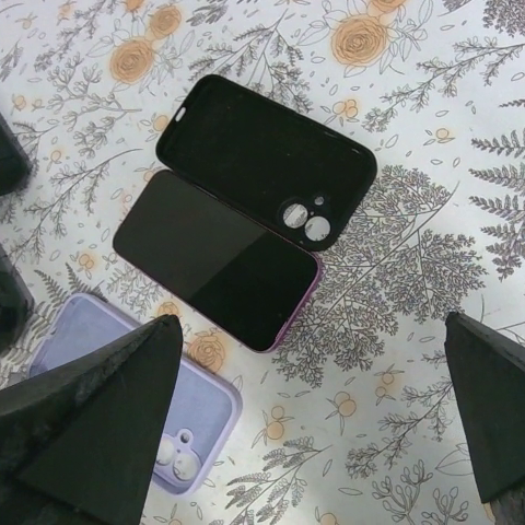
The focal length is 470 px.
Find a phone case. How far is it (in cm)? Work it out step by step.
Pixel: (276, 194)
Edges: (237, 209), (294, 112)
Size in the image = √((294 - 237)² + (209 - 112)²) = 113 px
Real size ≈ 7.6 cm
Depth = focal length × real size / size in the image = 470 × 7.6 / 113 = 31.6 cm
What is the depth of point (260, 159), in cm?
32.2
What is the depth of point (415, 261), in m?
0.291
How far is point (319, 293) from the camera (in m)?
0.302
